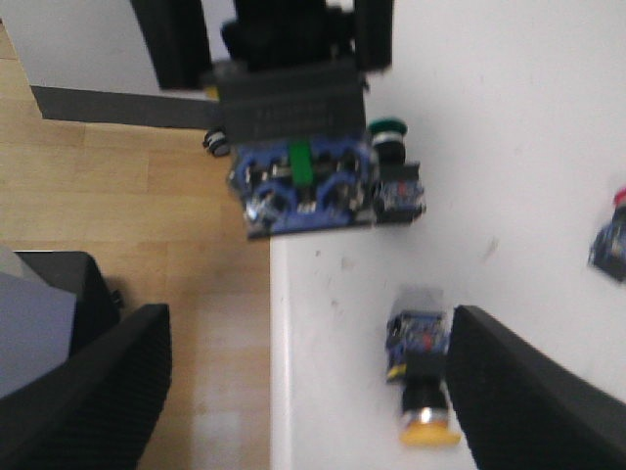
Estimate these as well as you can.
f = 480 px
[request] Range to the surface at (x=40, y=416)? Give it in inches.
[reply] 2.7 inches.
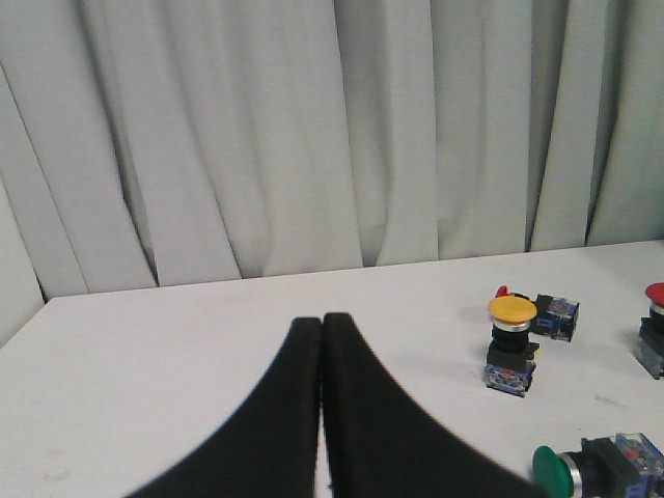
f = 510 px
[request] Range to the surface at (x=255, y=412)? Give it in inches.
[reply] 2.8 inches.
